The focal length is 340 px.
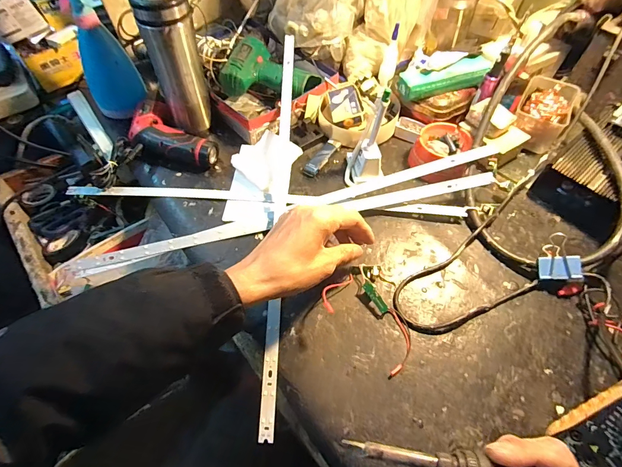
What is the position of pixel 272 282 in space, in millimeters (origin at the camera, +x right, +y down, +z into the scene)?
(-35, 44, 307)

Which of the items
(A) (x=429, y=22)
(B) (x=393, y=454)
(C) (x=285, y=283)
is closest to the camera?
(B) (x=393, y=454)

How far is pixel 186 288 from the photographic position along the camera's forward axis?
0.283 meters

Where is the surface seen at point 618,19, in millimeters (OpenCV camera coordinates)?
(453, -314, 498)

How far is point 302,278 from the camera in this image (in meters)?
0.319

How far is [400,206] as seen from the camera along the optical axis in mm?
472

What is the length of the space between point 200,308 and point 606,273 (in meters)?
0.486

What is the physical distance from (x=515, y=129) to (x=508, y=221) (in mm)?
150

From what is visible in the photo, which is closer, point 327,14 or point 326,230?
point 326,230

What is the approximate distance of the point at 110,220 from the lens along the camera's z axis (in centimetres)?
62.0

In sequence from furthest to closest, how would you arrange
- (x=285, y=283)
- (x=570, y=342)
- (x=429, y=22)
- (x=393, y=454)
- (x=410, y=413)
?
(x=429, y=22) > (x=570, y=342) > (x=410, y=413) > (x=285, y=283) > (x=393, y=454)

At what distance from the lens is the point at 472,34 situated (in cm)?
57.1

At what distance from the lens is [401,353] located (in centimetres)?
37.3

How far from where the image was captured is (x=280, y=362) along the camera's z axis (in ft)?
1.215

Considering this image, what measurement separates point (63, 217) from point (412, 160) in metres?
0.609

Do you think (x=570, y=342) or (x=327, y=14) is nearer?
(x=570, y=342)

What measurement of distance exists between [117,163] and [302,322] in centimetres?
37.4

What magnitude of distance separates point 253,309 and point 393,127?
367 millimetres

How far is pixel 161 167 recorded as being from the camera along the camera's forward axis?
532mm

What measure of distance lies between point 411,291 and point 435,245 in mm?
76

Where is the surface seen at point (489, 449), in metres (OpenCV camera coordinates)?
(0.108, 0.130, 0.204)

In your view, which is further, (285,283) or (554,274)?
(554,274)

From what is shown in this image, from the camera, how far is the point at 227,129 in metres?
0.578
